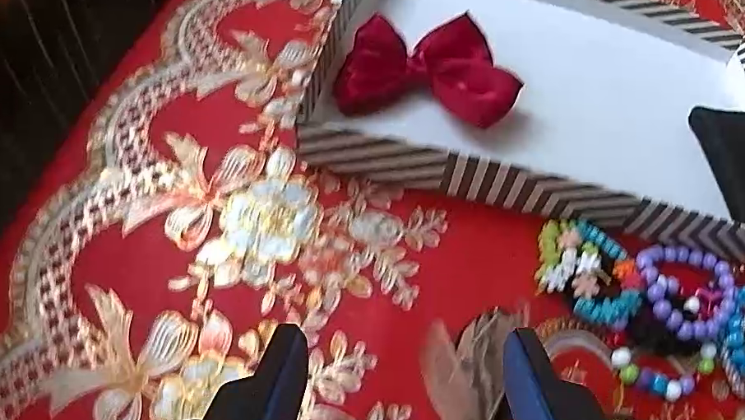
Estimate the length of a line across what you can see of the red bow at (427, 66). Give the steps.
Physical span ≈ 10.2 cm
Edges: (345, 59), (512, 74)
Span in pixels = √((512 − 345)² + (74 − 59)²) = 168 px
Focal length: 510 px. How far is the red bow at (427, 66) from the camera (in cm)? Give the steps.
Depth = focal length × physical span ÷ span in pixels = 510 × 10.2 ÷ 168 = 31.0 cm
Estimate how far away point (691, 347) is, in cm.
22.7
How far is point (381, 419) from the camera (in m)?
0.208
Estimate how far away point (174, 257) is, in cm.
24.0
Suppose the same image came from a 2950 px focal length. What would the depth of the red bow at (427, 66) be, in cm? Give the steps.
Depth = focal length × physical span ÷ span in pixels = 2950 × 10.2 ÷ 168 = 179.1 cm
